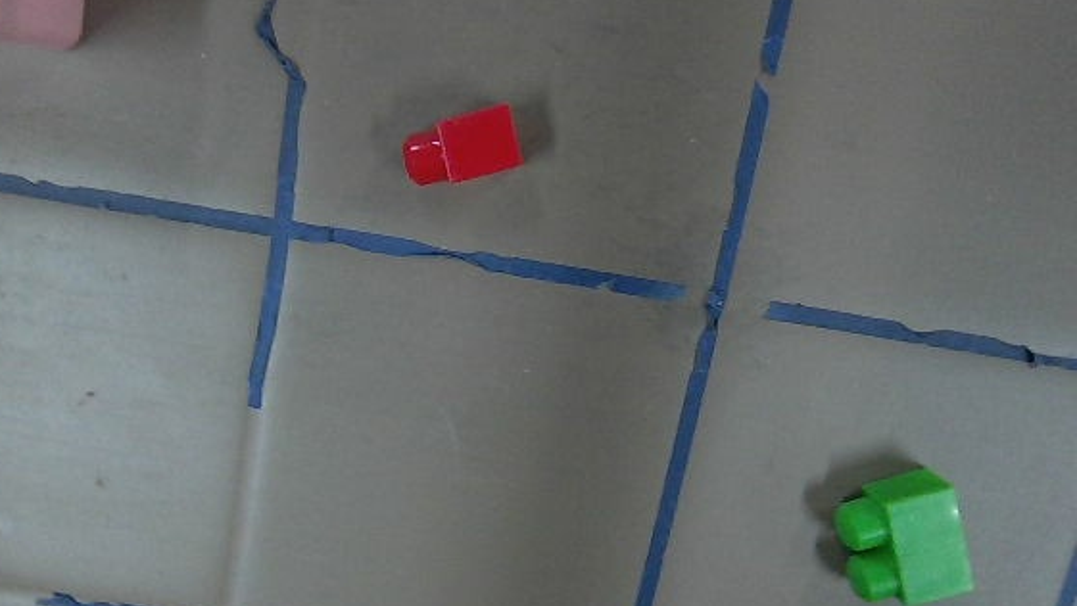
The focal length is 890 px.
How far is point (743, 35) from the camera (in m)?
0.454
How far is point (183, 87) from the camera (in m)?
0.465
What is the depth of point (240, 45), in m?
0.460
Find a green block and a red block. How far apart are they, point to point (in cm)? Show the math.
Green block: pixel (905, 534), depth ≈ 47.3 cm
Red block: pixel (469, 146), depth ≈ 43.7 cm
Offset across the image ≈ 30.4 cm
Depth offset = 47.3 − 43.7 = 3.6 cm
Total distance = √(offset across the image² + depth offset²) = √(30.4² + 3.6²) = 30.6 cm
